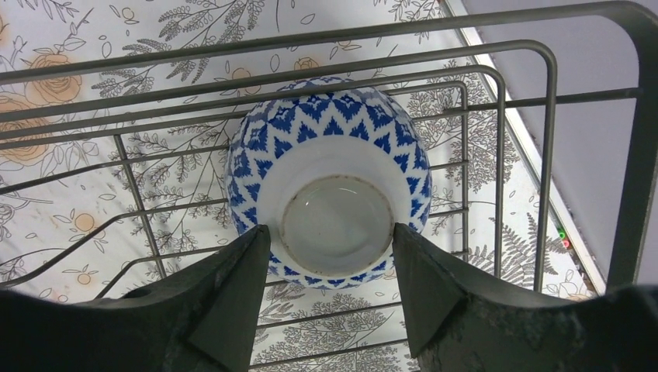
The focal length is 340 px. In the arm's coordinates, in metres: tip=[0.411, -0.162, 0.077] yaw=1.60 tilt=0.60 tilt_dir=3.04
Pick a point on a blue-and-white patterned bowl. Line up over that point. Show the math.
Blue-and-white patterned bowl: at (334, 131)
Where the gripper would land: (330, 230)
Gap right in the picture ≈ 0.002 m
Gap up in the picture ≈ 0.043 m
Picture right, in the arm's axes = (cos(yaw), sin(yaw)) = (cos(1.60), sin(1.60)) = (-0.029, 1.000)
Picture up, in the arm's axes = (-sin(yaw), cos(yaw)) = (-1.000, -0.029)
Move = gap right × picture right + gap up × picture up = 0.002 × (-0.029, 1.000) + 0.043 × (-1.000, -0.029) = (-0.043, 0.001) m
Goal = tip + move = (0.411, -0.162) + (-0.043, 0.001) = (0.368, -0.161) m
Length of the move = √((-0.043)² + 0.001²) = 0.043 m
Lined up to begin with (within 0.02 m)? 0.043 ≥ 0.02, so no
